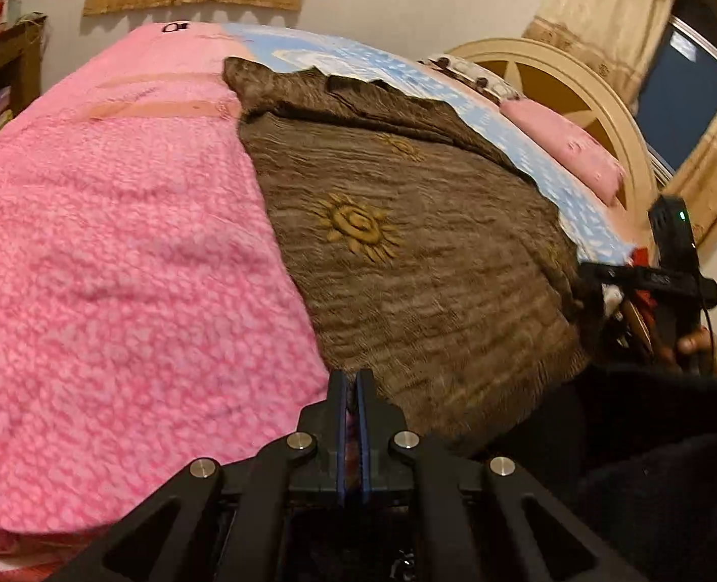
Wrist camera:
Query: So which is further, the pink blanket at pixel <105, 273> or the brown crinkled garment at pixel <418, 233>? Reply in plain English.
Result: The brown crinkled garment is the farther one.
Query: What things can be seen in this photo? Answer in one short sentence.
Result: A bed with pink and blue covers, a brown cloth item, pillows, a headboard, curtains and black gripper jaws are in view.
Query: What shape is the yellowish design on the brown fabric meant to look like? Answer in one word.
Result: Sun
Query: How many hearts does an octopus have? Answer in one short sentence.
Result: An octopus has three hearts.
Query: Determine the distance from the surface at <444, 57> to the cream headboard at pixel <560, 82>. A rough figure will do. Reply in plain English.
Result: roughly 66 cm
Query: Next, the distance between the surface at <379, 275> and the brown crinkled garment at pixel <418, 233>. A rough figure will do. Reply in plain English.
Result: 5 cm or so.
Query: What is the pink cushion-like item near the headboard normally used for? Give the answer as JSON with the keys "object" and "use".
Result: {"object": "pillow", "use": "resting the head on while sleeping"}
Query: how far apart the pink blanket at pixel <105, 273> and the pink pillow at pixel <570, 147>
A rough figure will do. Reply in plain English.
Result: I'd say 126 cm.
